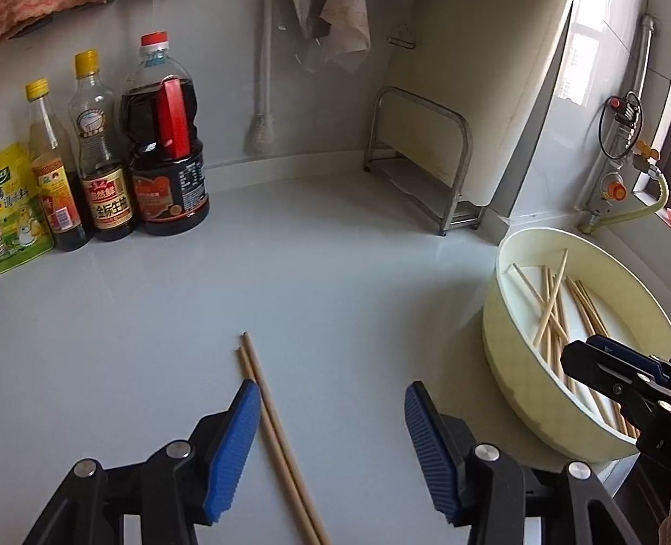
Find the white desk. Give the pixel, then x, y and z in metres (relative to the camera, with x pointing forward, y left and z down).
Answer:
(128, 331), at (0.281, 0.208, 0.054)

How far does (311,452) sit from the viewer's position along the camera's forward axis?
22.1 centimetres

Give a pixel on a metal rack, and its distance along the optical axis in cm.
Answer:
[419,157], 46.3 cm

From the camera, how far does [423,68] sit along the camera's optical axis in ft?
1.366

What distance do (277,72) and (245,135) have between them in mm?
111

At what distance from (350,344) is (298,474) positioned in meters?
0.132

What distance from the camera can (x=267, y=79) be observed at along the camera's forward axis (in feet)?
1.377

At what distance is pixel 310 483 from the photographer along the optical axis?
7.94 inches

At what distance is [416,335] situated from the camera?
317mm

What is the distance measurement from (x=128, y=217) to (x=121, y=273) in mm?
91

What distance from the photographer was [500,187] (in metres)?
0.433

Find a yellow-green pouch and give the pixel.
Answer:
(11, 206)

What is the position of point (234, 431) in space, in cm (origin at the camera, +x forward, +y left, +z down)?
(8.6, 3.0, 4.6)

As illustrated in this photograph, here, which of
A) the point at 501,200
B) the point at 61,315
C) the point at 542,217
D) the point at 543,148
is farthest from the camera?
the point at 542,217

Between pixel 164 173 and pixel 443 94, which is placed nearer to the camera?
pixel 164 173

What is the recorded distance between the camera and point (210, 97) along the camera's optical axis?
40.5 centimetres

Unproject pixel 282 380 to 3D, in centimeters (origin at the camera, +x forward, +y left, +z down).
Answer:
(26.5, 4.5, 9.1)

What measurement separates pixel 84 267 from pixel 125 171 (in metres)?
0.137

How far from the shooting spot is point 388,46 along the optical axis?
1.492ft

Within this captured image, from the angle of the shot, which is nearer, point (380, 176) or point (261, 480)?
point (261, 480)
